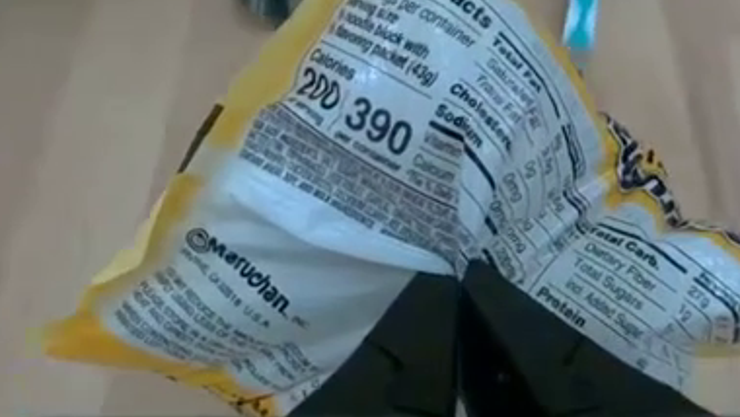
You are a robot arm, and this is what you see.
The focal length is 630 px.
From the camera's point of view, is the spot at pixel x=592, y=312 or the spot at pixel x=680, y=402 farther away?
The spot at pixel x=592, y=312.
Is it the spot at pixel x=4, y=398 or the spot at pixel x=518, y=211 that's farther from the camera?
The spot at pixel x=4, y=398.
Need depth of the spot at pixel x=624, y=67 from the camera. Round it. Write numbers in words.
Thirty centimetres.
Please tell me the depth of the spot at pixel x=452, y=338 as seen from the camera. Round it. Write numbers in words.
Eight centimetres.
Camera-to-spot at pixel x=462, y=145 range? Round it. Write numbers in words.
Eleven centimetres.
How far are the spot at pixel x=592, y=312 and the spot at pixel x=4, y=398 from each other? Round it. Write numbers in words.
Twenty centimetres.
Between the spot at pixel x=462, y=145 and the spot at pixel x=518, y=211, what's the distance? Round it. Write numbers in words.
Two centimetres.
